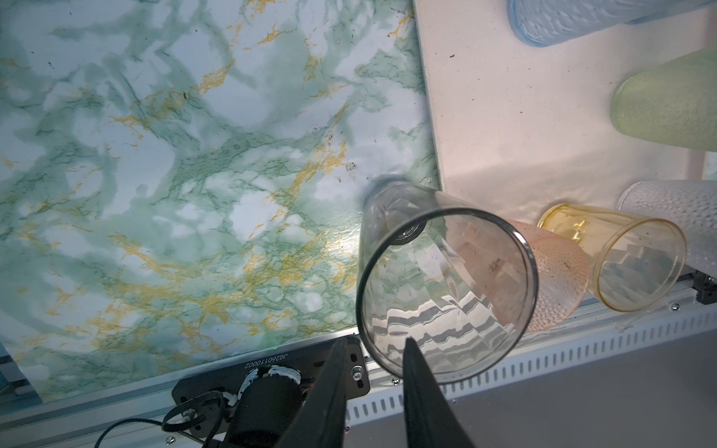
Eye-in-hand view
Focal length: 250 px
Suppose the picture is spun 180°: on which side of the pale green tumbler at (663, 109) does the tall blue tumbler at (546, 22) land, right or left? Right
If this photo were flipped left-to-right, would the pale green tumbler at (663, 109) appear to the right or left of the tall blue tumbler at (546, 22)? Left
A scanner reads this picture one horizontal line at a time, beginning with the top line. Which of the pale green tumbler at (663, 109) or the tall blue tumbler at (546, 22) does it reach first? The tall blue tumbler
